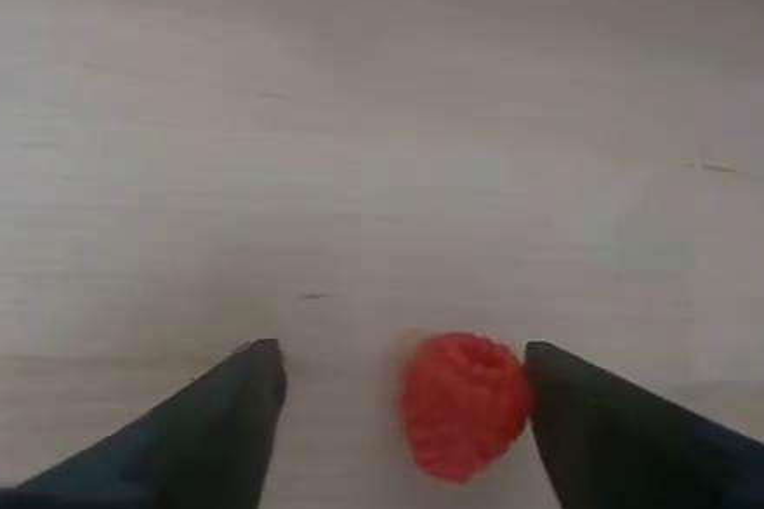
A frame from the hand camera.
What's the distance between the gripper's fingertips and the red raspberry (m)? Leave out the unit.
0.011
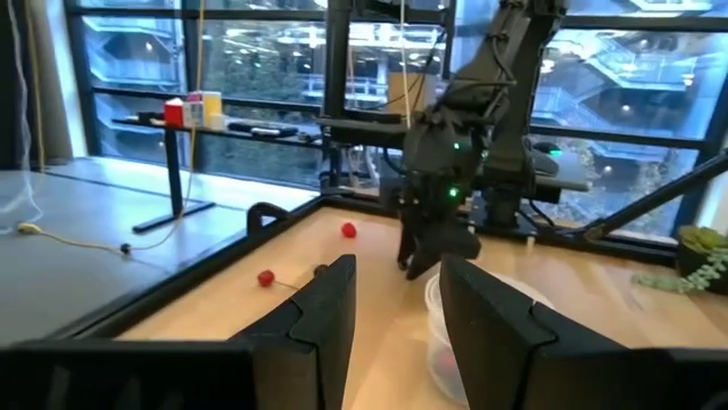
What's the distance between the gripper's fingertips and the red berry located at [266, 277] (m)? Leave out the unit.
0.383
